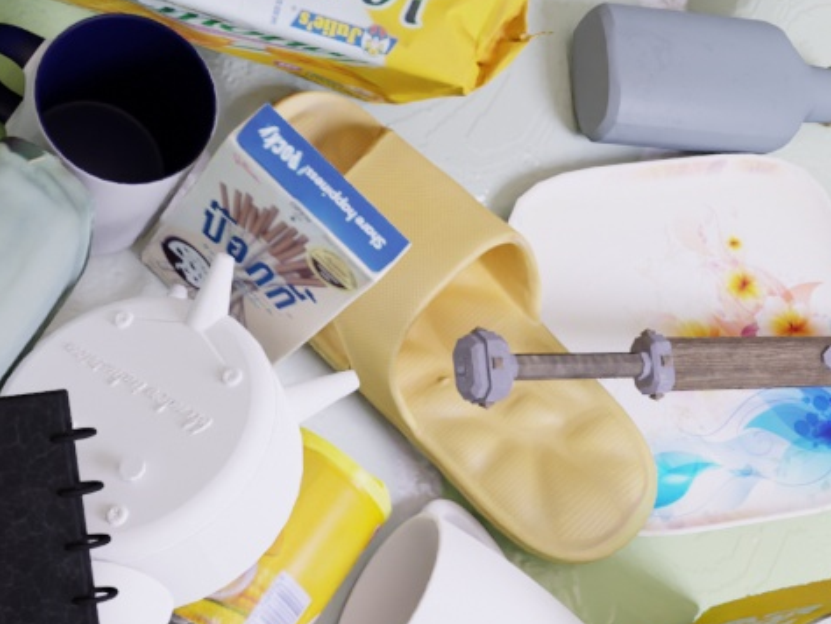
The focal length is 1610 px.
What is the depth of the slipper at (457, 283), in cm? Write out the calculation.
Edge pixels: (275, 104), (654, 486)
Real size parallel to the image plane ≈ 24.6 cm
Size in the image = √((654 − 275)² + (486 − 104)²) = 538 px
Depth = focal length × real size ÷ size in the image = 1610 × 24.6 ÷ 538 = 73.6 cm
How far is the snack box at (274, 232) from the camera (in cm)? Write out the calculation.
Edge pixels: (199, 169), (341, 311)
Real size parallel to the image plane ≈ 8.6 cm
Size in the image = √((341 − 199)² + (311 − 169)²) = 201 px
Depth = focal length × real size ÷ size in the image = 1610 × 8.6 ÷ 201 = 68.9 cm
